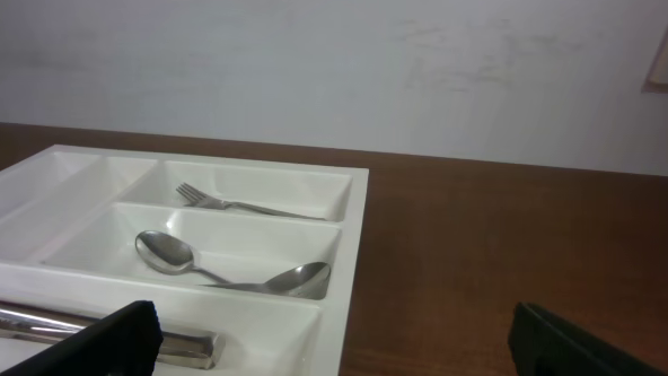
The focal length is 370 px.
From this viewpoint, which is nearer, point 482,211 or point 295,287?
point 295,287

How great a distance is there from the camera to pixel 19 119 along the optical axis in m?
0.712

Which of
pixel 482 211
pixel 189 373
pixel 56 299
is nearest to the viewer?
pixel 189 373

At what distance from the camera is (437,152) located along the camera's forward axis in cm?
62.8

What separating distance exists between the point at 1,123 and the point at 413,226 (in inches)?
32.52

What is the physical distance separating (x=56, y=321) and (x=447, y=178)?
19.28 inches

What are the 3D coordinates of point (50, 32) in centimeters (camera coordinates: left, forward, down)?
(49.4, 62.5, -27.1)

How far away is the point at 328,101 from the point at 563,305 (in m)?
0.435

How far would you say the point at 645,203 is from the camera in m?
0.503

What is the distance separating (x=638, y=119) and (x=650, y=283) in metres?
0.317

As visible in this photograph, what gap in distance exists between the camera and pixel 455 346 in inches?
11.49

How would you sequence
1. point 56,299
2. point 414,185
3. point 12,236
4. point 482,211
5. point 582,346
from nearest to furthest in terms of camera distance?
point 582,346
point 56,299
point 12,236
point 482,211
point 414,185

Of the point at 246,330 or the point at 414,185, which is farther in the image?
the point at 414,185

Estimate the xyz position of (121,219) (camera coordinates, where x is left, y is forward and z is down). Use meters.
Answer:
(0.223, 0.380, 0.033)

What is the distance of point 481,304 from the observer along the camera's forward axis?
0.333 metres

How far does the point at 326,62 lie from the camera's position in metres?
0.585

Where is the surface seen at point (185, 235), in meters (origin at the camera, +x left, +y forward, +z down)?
(0.154, 0.379, 0.049)

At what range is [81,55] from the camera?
2.086 ft

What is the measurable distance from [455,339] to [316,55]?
45.6 centimetres

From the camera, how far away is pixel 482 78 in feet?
1.846

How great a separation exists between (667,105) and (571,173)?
15.7cm

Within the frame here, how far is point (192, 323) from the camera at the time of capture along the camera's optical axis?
0.943 feet

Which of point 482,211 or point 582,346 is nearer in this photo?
point 582,346
